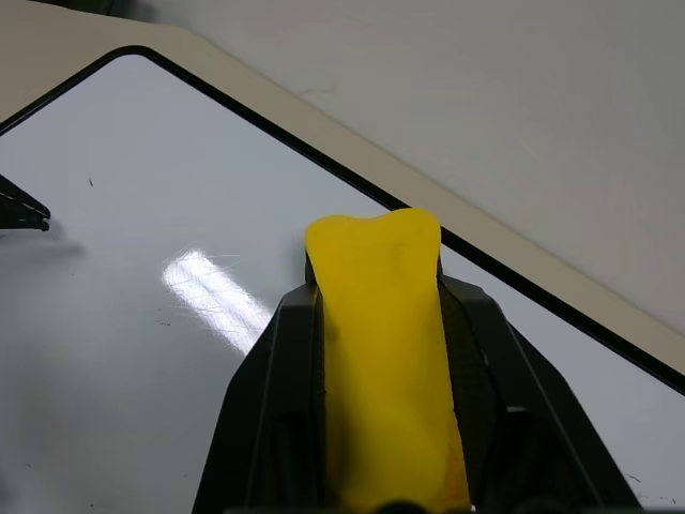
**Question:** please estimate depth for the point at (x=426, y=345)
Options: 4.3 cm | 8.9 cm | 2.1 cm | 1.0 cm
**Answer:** 8.9 cm

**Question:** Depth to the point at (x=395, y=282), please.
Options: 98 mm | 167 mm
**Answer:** 98 mm

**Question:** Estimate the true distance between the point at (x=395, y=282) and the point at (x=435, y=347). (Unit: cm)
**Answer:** 1.7 cm

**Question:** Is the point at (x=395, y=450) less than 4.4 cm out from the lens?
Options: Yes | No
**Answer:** No

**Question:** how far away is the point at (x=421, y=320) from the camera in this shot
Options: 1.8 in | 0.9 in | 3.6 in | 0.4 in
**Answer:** 3.6 in

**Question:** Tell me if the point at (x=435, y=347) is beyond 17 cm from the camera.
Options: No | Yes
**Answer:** No

